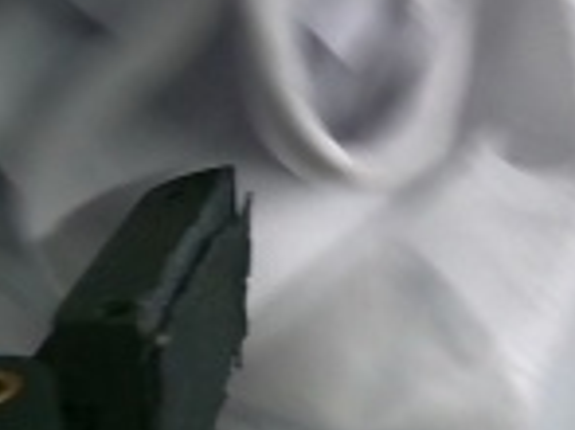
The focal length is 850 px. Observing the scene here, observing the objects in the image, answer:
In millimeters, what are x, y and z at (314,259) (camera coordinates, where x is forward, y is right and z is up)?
(148, 5, -8)

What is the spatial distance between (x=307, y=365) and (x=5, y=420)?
0.079 meters

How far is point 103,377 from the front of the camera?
0.235 ft

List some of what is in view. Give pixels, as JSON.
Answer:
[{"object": "garment", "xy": [342, 80]}]

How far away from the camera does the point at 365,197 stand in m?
0.159

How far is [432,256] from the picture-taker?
162mm

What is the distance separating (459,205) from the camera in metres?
0.171

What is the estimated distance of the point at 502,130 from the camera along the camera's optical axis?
0.576 ft

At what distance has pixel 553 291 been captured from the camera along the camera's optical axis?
0.175 meters

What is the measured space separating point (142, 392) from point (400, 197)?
0.100 meters

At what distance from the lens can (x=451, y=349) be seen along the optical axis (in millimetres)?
155

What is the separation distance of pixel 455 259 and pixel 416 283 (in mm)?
12

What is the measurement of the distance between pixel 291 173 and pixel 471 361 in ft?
0.166

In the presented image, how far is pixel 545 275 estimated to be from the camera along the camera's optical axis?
17.5 cm

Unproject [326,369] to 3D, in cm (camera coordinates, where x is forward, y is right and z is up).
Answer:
(14.1, 0.7, -2.5)
